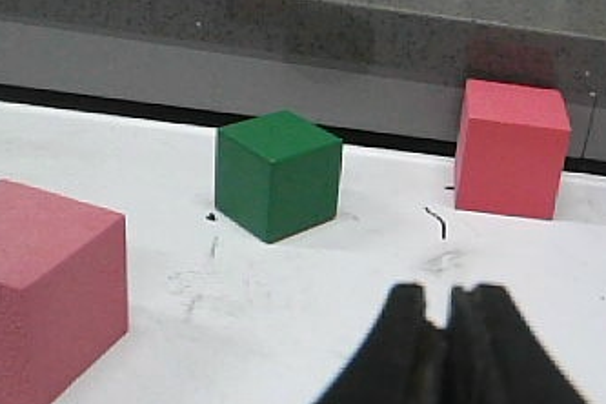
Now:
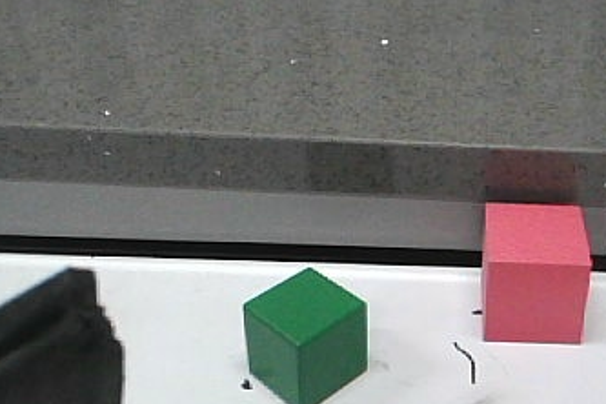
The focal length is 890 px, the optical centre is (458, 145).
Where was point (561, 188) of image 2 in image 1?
[542, 73]
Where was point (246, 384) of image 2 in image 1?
[211, 217]
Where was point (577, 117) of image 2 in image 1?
[562, 12]
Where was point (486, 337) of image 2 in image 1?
[458, 206]
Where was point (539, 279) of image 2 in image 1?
[518, 141]
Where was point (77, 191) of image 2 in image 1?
[49, 35]
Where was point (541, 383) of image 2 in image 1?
[511, 245]
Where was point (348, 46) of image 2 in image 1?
out of view
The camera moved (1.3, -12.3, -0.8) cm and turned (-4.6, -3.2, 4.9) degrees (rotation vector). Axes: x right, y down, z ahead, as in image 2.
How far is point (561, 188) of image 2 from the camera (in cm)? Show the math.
Same point in image 1: (542, 73)
Lens distortion: small
With the camera's turn undone = (542, 73) rotated by (4.6, 3.2, -4.9) degrees = (584, -9)
Parallax in y = -9 - 188 = -197 px
Pixels from centre = -9 - 145 = -154 px
Depth = (focal length × move down - pixels from centre × move ahead) / parallax = (890 × (-12.3) - (-154) × (-0.8)) / (-197) = (-10947 - 123.2) / (-197) = -11070.2 / (-197) = 56.2 cm
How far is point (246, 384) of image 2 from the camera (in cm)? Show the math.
Same point in image 1: (211, 217)
Lens distortion: small
With the camera's turn undone = (211, 217) rotated by (4.6, 3.2, -4.9) degrees = (268, 163)
Parallax in y = 163 - 384 = -221 px
Pixels from centre = 163 - 145 = 18 px
Depth = (focal length × move down - pixels from centre × move ahead) / parallax = (890 × (-12.3) - 18 × (-0.8)) / (-221) = (-10947 - (-14.4)) / (-221) = -10932.6 / (-221) = 49.5 cm
